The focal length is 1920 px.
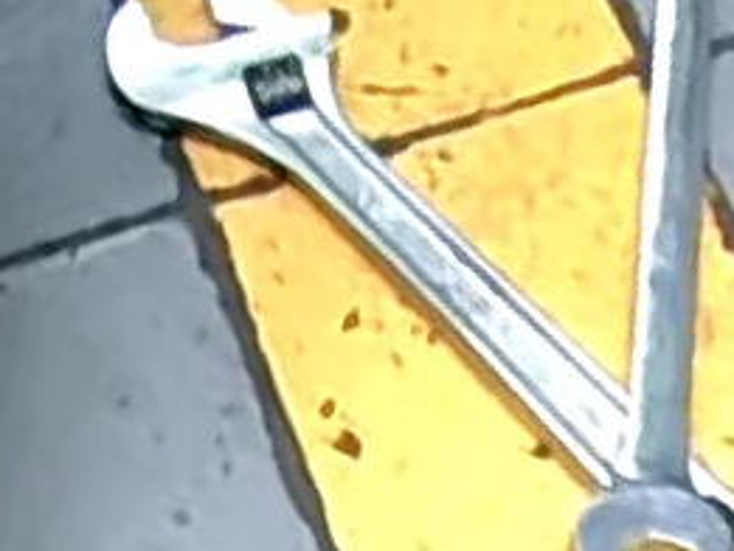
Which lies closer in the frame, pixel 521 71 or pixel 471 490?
pixel 471 490

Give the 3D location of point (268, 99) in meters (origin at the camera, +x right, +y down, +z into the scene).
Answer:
(-0.030, -0.054, 0.588)

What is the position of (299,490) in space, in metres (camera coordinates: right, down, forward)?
(-0.019, 0.061, 0.547)

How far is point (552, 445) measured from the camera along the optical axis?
55.0cm

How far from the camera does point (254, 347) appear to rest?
0.567 m

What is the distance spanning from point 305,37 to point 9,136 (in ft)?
0.320

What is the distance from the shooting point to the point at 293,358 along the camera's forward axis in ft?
1.852

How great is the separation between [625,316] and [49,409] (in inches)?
6.73

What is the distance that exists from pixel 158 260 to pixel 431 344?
86 millimetres

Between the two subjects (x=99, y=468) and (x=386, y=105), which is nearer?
(x=99, y=468)

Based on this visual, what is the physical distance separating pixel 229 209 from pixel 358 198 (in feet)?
0.131

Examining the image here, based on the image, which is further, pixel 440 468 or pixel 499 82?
pixel 499 82

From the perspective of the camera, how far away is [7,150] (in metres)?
0.592

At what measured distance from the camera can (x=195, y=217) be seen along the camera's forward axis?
0.583 metres

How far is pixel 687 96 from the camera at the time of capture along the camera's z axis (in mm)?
604

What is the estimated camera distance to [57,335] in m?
0.564

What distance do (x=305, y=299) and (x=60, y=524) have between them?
0.098 m

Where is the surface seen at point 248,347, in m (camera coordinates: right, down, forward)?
(-0.035, 0.021, 0.565)

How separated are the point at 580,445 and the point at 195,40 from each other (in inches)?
6.90

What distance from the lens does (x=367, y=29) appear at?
61.4cm

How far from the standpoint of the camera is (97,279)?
573 millimetres
